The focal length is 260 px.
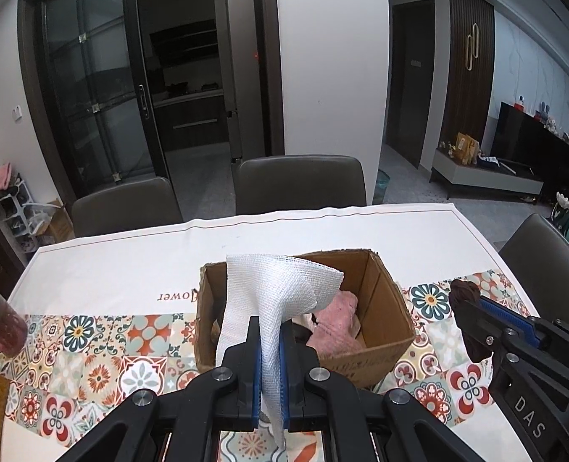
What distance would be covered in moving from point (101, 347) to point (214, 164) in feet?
8.65

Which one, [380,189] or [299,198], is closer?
[299,198]

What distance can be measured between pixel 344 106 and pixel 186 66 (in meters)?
2.79

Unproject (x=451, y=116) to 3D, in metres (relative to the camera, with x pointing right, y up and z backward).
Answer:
(1.700, 1.208, -2.054)

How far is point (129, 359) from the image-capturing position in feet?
1.16

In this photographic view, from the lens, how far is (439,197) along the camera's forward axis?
2.26 meters

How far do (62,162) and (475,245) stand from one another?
7.303 feet

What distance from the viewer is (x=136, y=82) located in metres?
1.11

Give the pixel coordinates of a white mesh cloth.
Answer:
(273, 293)

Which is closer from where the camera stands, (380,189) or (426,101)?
(380,189)

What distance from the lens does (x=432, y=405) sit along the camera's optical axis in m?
0.29

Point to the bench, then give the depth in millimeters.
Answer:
(113, 263), 551 millimeters

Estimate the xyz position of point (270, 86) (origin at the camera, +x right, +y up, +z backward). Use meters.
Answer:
(-0.064, 0.757, -1.197)

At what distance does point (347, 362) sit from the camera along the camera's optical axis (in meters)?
0.23

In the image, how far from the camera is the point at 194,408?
0.05 meters

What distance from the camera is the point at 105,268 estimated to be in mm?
538

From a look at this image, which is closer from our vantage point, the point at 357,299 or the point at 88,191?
the point at 357,299

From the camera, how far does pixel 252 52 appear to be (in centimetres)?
120.6

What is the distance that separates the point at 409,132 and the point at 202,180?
258.8cm
